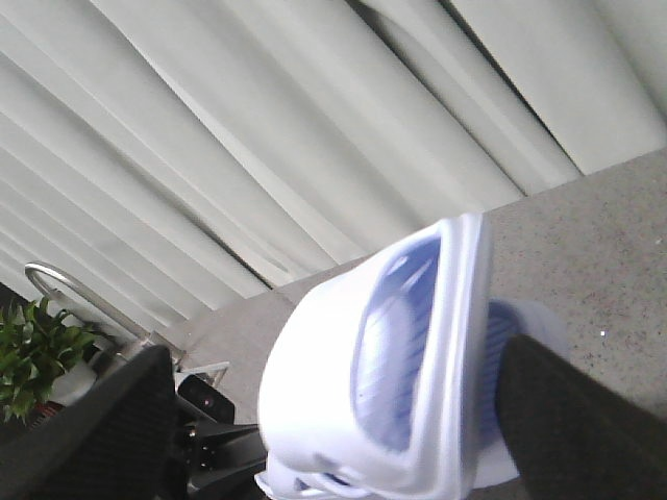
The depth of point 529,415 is 10.1 centimeters.
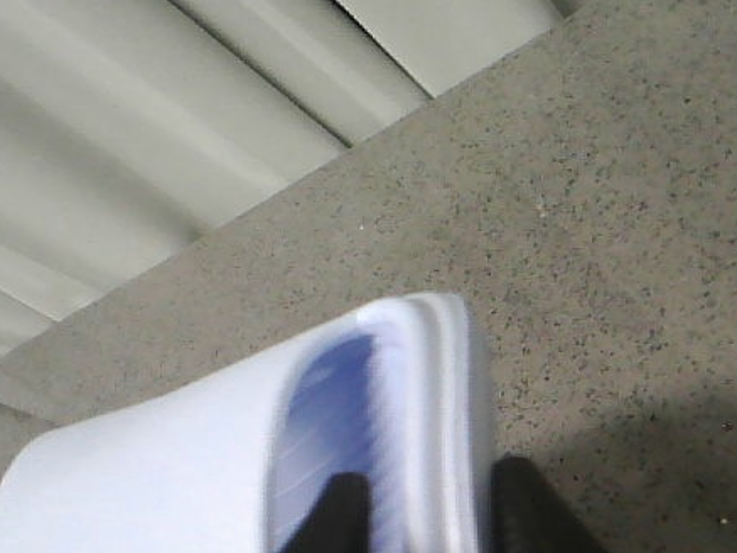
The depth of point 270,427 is 15.0 centimeters.
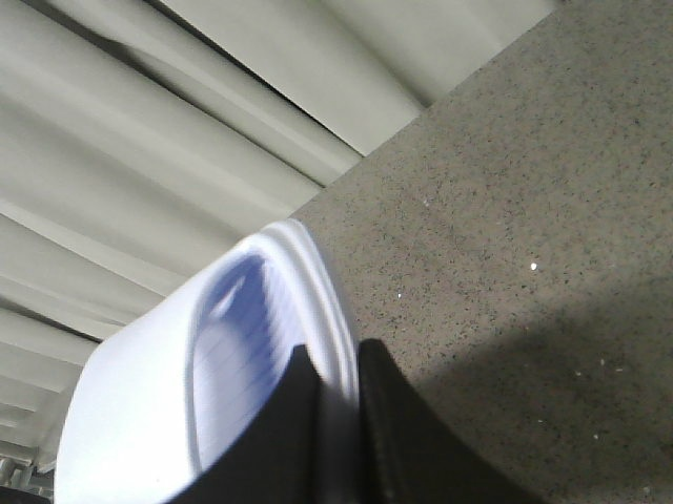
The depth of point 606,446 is 28.1 centimeters.
